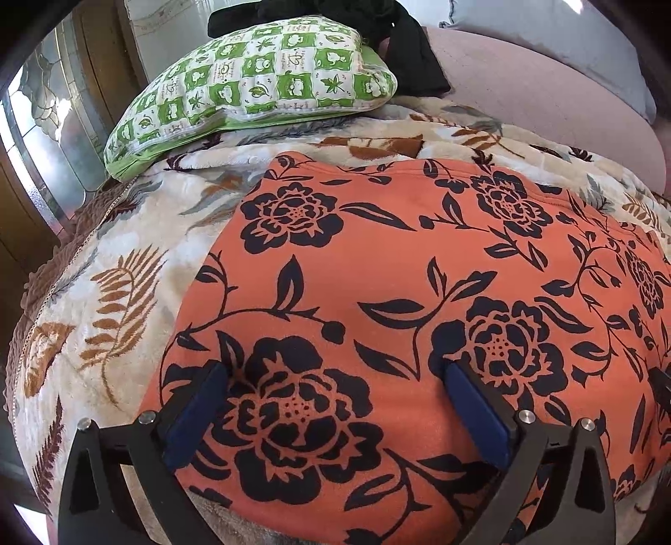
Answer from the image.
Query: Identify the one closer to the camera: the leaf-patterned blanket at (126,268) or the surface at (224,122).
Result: the leaf-patterned blanket at (126,268)
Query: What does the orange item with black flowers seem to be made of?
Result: It seems to be made of soft fabric.
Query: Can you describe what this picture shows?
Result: A gripper's dark jaws reach over a bed where an orange cloth with black flowers lies on a cream leaf-patterned blanket, with a green and white pillow behind it.
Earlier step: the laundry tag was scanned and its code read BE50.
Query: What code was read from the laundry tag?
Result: The laundry tag's code was BE50.
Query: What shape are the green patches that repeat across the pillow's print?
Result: Roughly square
